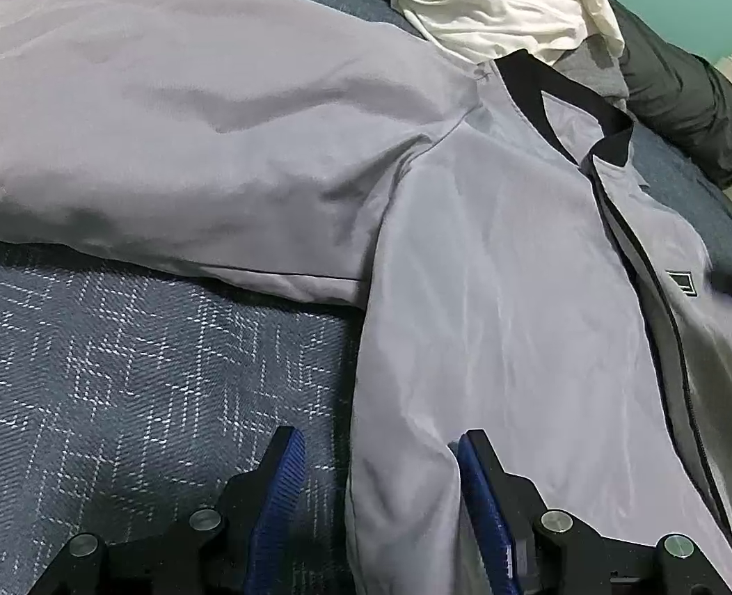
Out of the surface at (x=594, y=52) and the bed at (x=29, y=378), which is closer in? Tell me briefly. Closer: the bed at (x=29, y=378)
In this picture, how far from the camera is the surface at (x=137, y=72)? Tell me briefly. It's 9.9 centimeters away.
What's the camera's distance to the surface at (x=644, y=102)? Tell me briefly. Roughly 77.5 centimeters.
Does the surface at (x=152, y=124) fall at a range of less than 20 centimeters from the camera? Yep.
